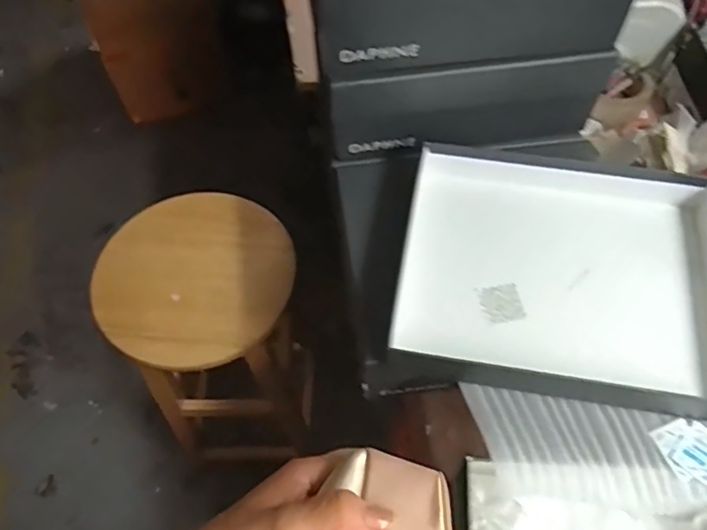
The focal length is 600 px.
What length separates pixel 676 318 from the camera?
21.37 inches

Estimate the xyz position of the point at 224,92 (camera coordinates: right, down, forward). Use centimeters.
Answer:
(-36.5, -49.2, 172.3)

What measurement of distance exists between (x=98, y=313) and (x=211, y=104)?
1038 millimetres

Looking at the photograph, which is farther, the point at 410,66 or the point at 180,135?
the point at 180,135

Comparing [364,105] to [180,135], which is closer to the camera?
[364,105]

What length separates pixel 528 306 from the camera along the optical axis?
22.66 inches

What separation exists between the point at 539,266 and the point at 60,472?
1.22 meters

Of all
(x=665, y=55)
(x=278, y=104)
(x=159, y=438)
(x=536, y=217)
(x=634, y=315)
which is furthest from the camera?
(x=278, y=104)

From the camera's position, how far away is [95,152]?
69.29 inches

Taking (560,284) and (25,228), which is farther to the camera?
(25,228)

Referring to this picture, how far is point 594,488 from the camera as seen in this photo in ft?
1.60

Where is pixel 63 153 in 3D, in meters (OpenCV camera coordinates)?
(-0.835, -0.323, 1.769)

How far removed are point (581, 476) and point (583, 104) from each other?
15.65 inches

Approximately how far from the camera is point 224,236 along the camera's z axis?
0.89m

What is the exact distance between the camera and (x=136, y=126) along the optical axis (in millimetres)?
1724

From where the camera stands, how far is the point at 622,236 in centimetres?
59.9

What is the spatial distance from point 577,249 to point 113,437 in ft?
3.82

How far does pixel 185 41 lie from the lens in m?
1.60

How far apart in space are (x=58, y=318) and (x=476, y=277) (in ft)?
3.86

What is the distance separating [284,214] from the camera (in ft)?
5.03

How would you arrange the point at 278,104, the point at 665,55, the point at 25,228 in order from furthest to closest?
the point at 278,104, the point at 25,228, the point at 665,55

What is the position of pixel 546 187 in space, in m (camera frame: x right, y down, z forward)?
(0.209, -0.084, 0.634)

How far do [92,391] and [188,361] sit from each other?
71.4cm
